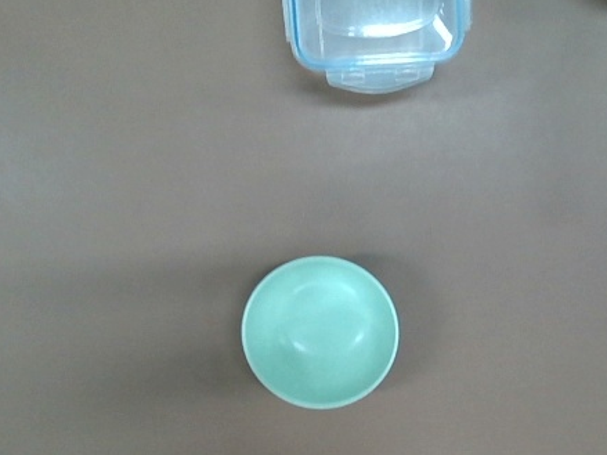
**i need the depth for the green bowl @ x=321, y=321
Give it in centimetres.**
about 49.4 centimetres

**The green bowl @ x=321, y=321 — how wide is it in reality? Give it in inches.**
about 5.5 inches

